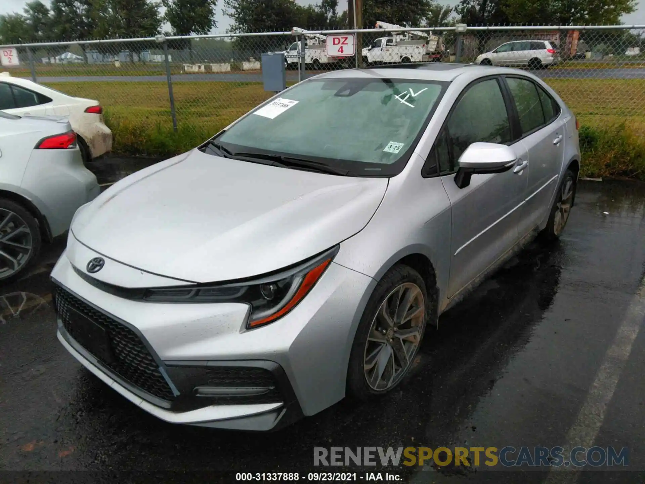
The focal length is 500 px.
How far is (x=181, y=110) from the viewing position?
8898mm

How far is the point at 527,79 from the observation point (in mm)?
4184

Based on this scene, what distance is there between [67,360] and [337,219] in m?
1.96

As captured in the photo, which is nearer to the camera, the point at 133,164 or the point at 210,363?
the point at 210,363

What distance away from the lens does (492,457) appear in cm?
231

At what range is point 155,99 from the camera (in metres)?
9.77

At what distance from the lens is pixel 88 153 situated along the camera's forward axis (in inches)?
281

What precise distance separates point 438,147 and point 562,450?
1.68 m

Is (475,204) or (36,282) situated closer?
(475,204)

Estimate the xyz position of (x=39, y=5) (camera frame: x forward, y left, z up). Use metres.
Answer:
(63.31, 35.60, 29.72)

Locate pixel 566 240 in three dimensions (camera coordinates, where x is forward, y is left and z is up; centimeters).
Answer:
(488, -237, 1)

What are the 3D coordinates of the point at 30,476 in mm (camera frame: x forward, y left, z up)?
(2191, 1273, -1020)

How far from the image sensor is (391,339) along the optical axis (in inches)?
102

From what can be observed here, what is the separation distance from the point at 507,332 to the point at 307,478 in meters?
1.77

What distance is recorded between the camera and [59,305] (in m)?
2.55

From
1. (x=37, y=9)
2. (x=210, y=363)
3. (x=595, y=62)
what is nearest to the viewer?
(x=210, y=363)

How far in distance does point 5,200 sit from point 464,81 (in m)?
3.50

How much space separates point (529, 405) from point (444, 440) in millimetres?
560

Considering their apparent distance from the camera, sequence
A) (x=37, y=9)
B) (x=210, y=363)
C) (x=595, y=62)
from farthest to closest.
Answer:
1. (x=37, y=9)
2. (x=595, y=62)
3. (x=210, y=363)

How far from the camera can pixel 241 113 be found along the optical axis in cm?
947

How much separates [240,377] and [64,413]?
117 centimetres

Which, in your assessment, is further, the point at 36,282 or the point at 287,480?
the point at 36,282

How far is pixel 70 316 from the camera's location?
242cm
